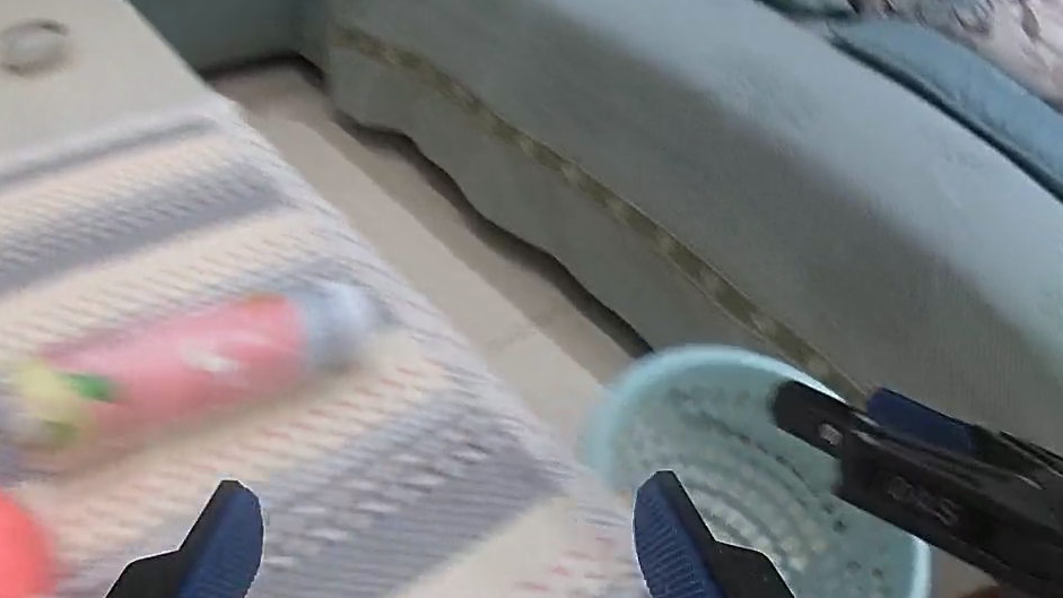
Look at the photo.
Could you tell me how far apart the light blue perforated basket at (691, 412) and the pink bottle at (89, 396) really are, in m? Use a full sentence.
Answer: The direct distance between the light blue perforated basket at (691, 412) and the pink bottle at (89, 396) works out to 0.434 m.
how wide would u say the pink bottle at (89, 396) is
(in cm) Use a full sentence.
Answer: From the image, the width of the pink bottle at (89, 396) is estimated at 4.3 cm.
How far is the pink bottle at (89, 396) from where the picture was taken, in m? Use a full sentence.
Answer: Relative to the camera, the pink bottle at (89, 396) sits at a depth of 0.249 m.
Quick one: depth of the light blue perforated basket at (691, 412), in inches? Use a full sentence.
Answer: The range from the camera to the light blue perforated basket at (691, 412) is 20.6 in.
